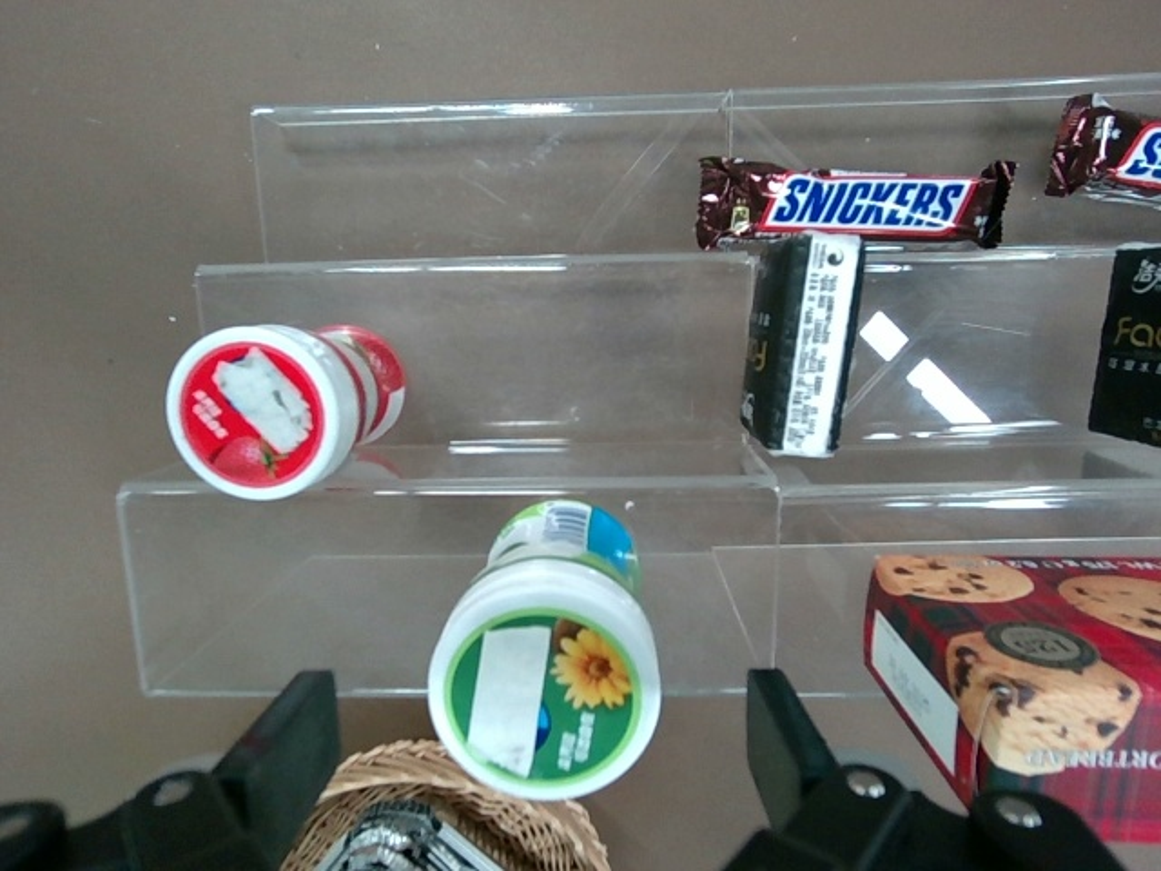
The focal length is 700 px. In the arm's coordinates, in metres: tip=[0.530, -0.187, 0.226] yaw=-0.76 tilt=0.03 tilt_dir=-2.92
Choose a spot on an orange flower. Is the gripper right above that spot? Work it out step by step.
Orange flower: at (594, 672)
Spot straight below the gripper: (546, 668)
Gap right in the picture ≈ 0.011 m
Gap up in the picture ≈ -0.001 m
Picture right, in the arm's axes = (cos(yaw), sin(yaw)) = (cos(-0.76), sin(-0.76)) = (0.725, -0.689)
Picture up, in the arm's axes = (-sin(yaw), cos(yaw)) = (0.689, 0.725)
Move = gap right × picture right + gap up × picture up = 0.011 × (0.725, -0.689) + (-0.001) × (0.689, 0.725) = (0.007, -0.008) m
Goal = tip + move = (0.530, -0.187) + (0.007, -0.008) = (0.537, -0.195) m
Length of the move = √(0.007² + (-0.008)²) = 0.011 m
Lined up (within 0.02 m)? 0.011 < 0.02, so yes
